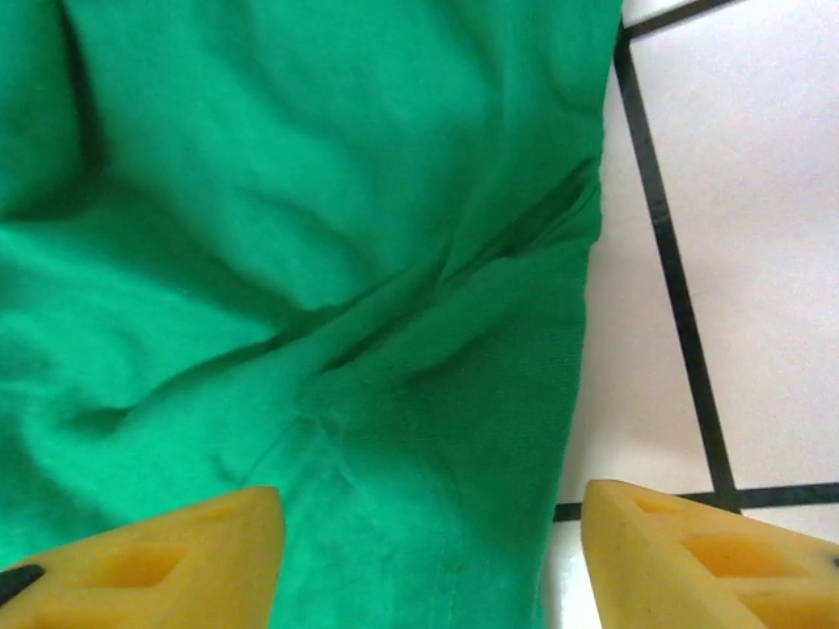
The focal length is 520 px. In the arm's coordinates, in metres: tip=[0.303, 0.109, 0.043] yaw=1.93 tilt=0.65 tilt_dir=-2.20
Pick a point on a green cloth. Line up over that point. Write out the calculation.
Green cloth: pixel (298, 226)
Spot straight below the gripper: (467, 483)
Error right in the image ≈ -0.044 m
Error up in the image ≈ 0.062 m
Image right, in the arm's axes = (cos(yaw), sin(yaw)) = (cos(1.93), sin(1.93)) = (-0.352, 0.936)
Image up, in the arm's axes = (-sin(yaw), cos(yaw)) = (-0.936, -0.352)
Move = error right * image right + error up * image up = -0.044 * (-0.352, 0.936) + 0.062 * (-0.936, -0.352) = (-0.043, -0.063) m
Target = tip + move = (0.303, 0.109) + (-0.043, -0.063) = (0.260, 0.046) m
Distance to move = sqrt((-0.043)^2 + (-0.063)^2) = 0.076 m
Lined up already (within 0.02 m)? 0.076 >= 0.02, so no
